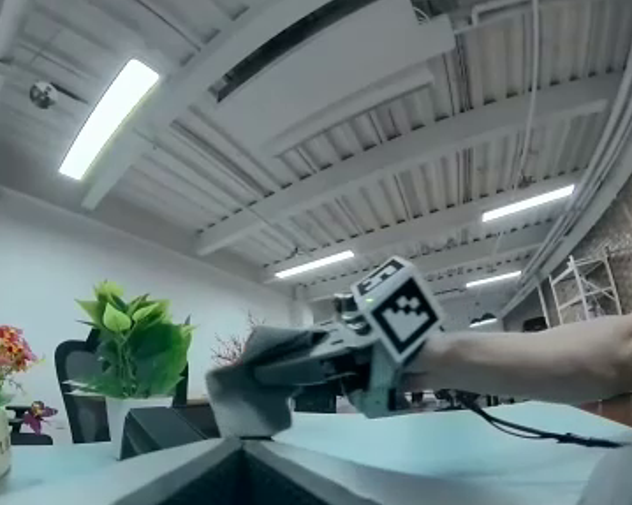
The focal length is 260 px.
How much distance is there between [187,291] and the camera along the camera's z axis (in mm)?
3640

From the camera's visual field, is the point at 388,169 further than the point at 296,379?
Yes

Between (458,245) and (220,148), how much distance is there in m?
5.011

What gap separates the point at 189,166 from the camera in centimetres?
286.4

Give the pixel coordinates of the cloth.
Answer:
(247, 384)

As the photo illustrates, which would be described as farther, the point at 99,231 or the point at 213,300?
the point at 213,300

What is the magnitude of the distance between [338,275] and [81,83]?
5.196m

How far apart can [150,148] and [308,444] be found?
308.1 cm

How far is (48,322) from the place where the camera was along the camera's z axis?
1.776m

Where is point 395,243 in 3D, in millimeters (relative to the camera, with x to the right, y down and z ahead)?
(1357, -167, 4717)

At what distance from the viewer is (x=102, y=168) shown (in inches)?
86.64

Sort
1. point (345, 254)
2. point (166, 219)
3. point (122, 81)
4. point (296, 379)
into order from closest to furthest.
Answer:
point (296, 379), point (122, 81), point (166, 219), point (345, 254)

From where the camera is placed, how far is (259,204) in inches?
145.24

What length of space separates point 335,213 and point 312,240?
0.862m

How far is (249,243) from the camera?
4.626 m

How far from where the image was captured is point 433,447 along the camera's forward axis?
15.46 inches

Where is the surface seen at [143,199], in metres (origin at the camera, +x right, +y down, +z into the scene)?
(-2.258, -0.812, 3.117)

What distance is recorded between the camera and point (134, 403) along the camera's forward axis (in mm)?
284

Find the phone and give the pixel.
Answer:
[162, 426]
